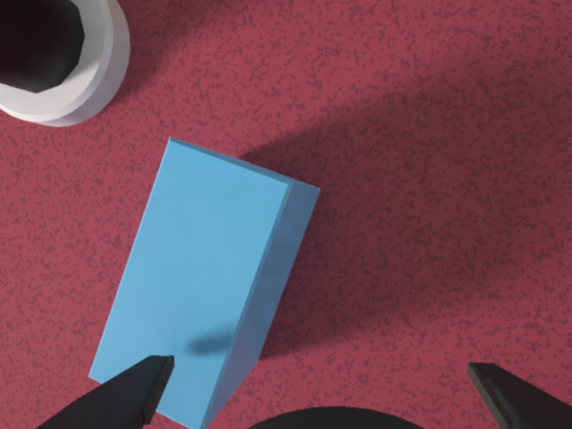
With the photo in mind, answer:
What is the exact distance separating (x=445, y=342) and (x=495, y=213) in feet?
0.220

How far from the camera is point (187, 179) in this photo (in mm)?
166

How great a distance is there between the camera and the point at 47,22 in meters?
0.212

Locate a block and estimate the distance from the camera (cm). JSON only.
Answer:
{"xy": [205, 276], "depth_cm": 16.6}

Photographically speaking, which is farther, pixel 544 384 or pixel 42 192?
pixel 42 192

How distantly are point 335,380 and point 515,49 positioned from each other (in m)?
0.185

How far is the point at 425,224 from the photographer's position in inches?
8.93

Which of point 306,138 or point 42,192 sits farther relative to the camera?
point 42,192

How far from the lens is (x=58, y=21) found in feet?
0.719

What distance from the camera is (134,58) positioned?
256 millimetres

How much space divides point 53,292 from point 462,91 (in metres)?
0.253

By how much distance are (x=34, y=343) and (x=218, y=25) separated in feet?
0.707

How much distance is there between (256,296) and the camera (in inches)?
6.82

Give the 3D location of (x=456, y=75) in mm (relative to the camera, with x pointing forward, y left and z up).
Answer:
(222, -83, 68)

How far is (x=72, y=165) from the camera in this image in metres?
0.265

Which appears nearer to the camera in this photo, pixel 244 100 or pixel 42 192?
pixel 244 100

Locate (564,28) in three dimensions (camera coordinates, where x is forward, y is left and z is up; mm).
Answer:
(212, -130, 87)

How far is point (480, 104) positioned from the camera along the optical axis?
0.723 feet
